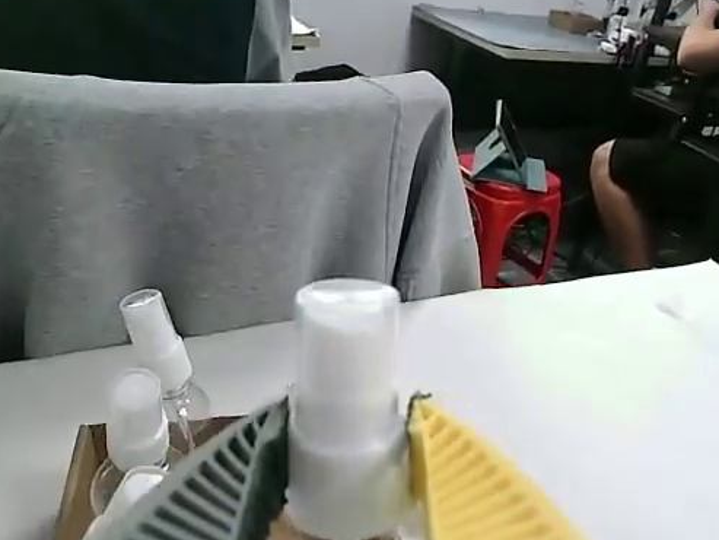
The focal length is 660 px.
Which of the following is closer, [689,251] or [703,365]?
[703,365]

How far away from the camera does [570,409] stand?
18.98 inches

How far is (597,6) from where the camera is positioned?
8.136ft

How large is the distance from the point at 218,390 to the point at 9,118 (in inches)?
8.26

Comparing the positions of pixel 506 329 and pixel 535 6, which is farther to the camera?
pixel 535 6

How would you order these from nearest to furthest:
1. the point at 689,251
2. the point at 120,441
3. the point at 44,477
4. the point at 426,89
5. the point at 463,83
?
1. the point at 120,441
2. the point at 44,477
3. the point at 426,89
4. the point at 689,251
5. the point at 463,83

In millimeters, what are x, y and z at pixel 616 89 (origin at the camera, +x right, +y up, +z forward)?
(849, 595, 2203)

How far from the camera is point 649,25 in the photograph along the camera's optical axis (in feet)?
6.617

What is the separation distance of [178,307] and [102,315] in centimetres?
5.1

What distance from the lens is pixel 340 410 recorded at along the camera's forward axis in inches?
4.48

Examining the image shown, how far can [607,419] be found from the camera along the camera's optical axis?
477mm

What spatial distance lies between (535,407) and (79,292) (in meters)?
0.329

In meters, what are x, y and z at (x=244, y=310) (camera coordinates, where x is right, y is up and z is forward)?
(-0.088, -0.031, 0.503)

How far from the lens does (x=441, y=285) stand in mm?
589

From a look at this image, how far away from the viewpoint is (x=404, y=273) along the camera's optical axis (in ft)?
1.846

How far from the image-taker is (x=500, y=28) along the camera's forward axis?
2.142 metres

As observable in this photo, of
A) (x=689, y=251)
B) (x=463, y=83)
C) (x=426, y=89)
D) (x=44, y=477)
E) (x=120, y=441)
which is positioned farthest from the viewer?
(x=463, y=83)

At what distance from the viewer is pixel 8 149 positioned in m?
0.375

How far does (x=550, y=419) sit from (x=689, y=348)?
0.188m

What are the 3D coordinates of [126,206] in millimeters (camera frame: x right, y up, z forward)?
(-148, 40, 419)

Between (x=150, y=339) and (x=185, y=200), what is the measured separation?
0.171 m

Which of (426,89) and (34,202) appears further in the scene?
(426,89)

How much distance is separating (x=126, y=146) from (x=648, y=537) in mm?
387
